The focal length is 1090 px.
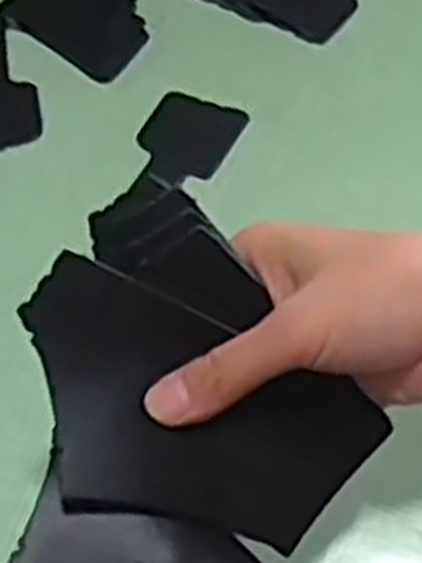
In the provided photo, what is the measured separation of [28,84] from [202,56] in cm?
9.1

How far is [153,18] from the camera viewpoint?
581 mm

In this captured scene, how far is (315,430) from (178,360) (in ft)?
0.178

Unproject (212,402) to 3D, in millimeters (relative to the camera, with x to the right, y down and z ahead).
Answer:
(1, 41, 364)

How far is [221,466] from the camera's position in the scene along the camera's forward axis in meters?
0.371

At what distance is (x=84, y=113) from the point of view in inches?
22.13

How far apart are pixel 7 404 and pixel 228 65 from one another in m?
0.210

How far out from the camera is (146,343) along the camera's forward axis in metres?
0.369

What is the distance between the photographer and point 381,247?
0.357 meters

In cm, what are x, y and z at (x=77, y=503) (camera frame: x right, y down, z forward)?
(-4.4, 7.3, 35.5)

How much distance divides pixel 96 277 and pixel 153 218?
28mm

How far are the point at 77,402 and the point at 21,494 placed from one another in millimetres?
126

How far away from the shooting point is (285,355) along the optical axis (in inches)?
13.93

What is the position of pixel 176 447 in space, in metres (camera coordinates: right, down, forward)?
(-0.012, 0.056, 0.367)

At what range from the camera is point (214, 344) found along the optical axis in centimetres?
37.1

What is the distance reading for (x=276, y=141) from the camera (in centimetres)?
54.9

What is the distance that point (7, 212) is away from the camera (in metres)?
0.536
